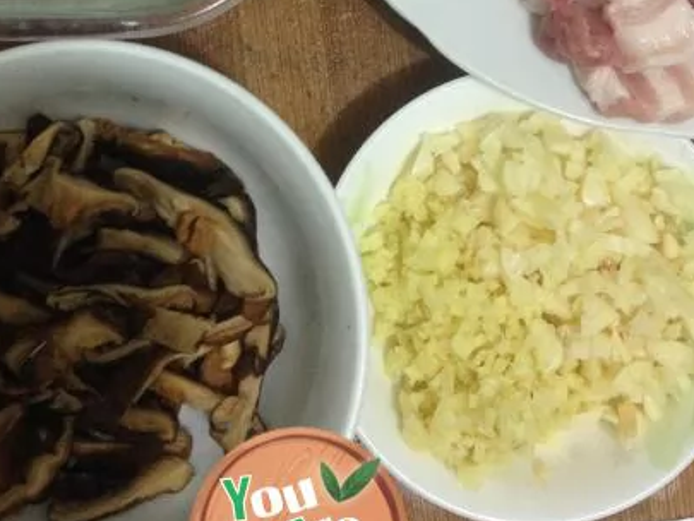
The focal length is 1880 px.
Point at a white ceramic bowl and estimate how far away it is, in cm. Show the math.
Location: (592, 453)
Edge pixels: (413, 103), (629, 504)
Apparent size = sqrt((629 - 413)^2 + (504 - 103)^2) = 455 px
Actual size ≈ 11.5 cm
Distance from the camera = focal length * actual size / apparent size = 1880 * 11.5 / 455 = 47.5 cm
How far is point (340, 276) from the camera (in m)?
0.439
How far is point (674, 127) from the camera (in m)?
0.477
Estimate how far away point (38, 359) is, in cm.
43.0
